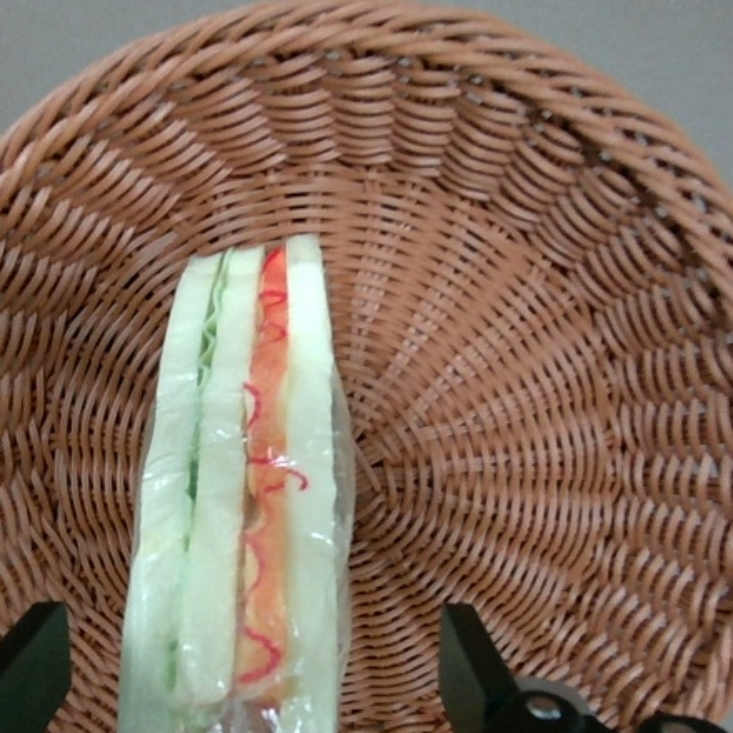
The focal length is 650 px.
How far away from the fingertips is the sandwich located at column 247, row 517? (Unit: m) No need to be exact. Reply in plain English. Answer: 0.03m away.
